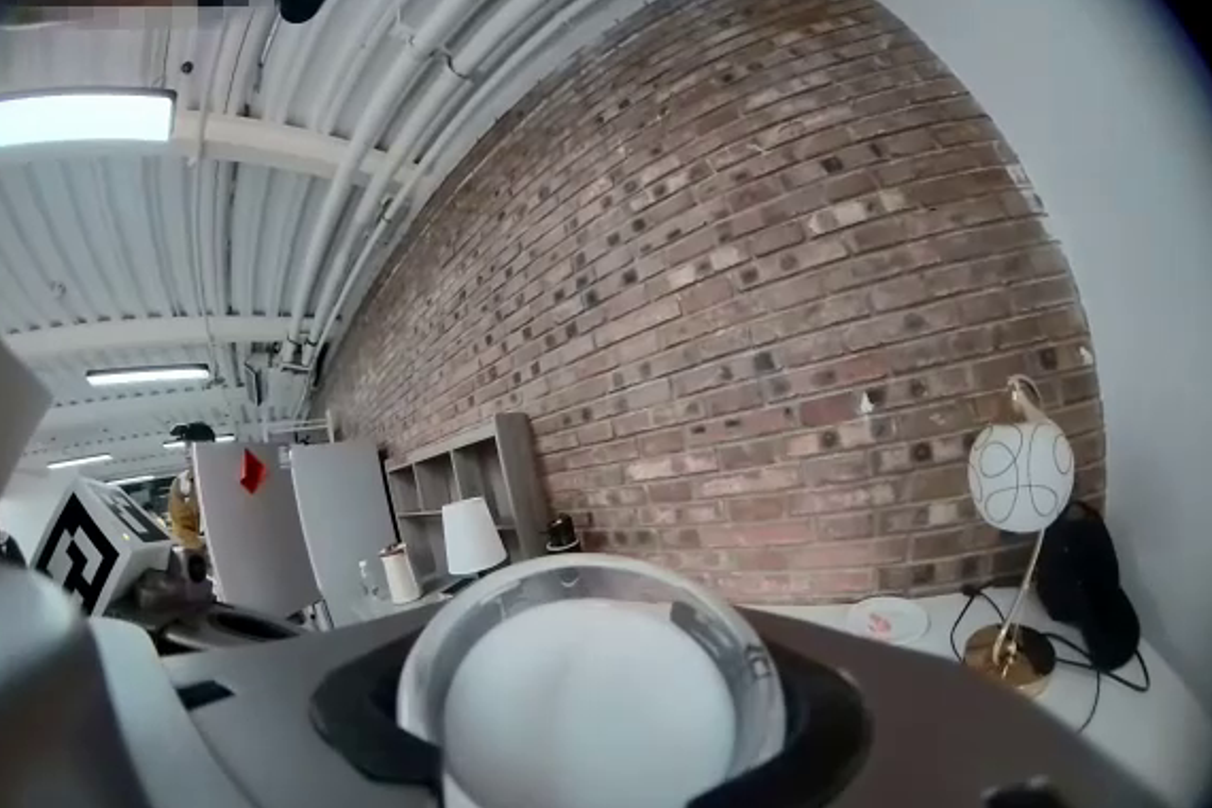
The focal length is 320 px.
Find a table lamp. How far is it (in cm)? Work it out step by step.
Position in the image: (475, 551)
Endpoints: (445, 545), (496, 528)
Apparent span = sqrt((496 - 445)^2 + (545 - 528)^2) = 54 px
Real span ≈ 13.7 cm
Depth = focal length * real span / apparent span = 320 * 13.7 / 54 = 81.2 cm
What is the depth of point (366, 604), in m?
1.108
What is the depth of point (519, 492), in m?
0.922
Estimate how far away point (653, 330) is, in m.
0.719
